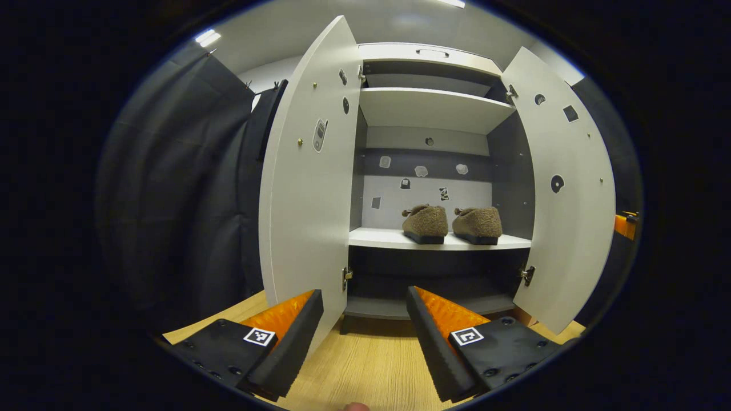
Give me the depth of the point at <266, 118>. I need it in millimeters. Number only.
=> 988
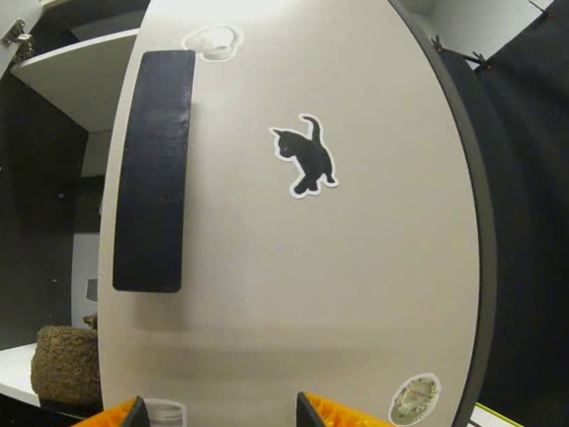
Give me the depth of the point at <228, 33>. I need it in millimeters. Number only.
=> 199
